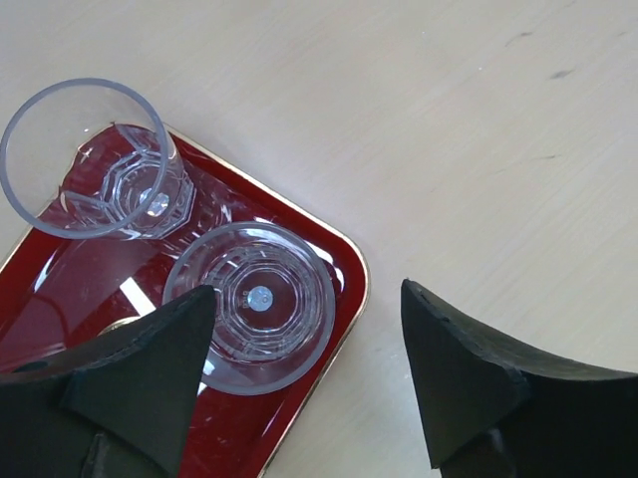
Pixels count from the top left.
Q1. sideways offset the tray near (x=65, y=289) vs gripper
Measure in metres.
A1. 0.132 m to the left.

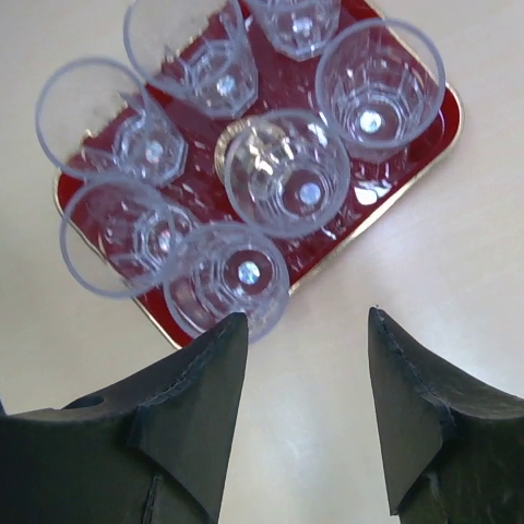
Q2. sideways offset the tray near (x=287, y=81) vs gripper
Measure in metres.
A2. 0.017 m to the left.

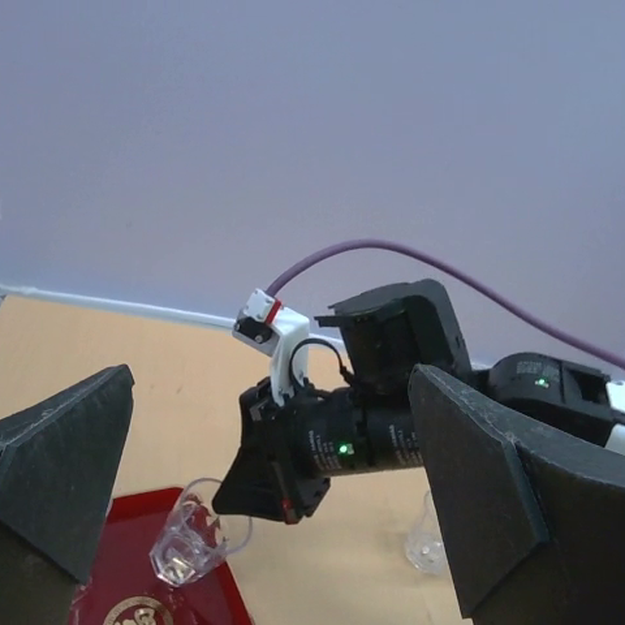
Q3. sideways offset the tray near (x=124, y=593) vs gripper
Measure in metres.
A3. 0.132 m to the left.

